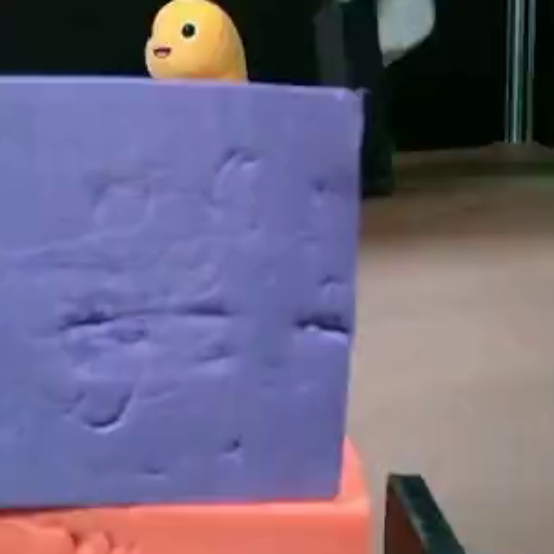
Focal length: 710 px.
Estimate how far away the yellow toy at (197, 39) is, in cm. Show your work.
Physical size ≈ 10.7 cm
Endpoints: (150, 37), (241, 41)
Size in pixels = sqrt((241 - 150)^2 + (41 - 37)^2) = 91 px
Distance = focal length * physical size / size in pixels = 710 * 10.7 / 91 = 83.5 cm
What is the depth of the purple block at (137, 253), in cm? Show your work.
Physical size ≈ 6.2 cm
Endpoints: (137, 79), (137, 502)
Size in pixels = 502 - 79 = 423 px
Distance = focal length * physical size / size in pixels = 710 * 6.2 / 423 = 10.4 cm
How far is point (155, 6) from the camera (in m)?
1.253
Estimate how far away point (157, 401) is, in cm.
10.5
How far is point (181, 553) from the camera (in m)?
0.109
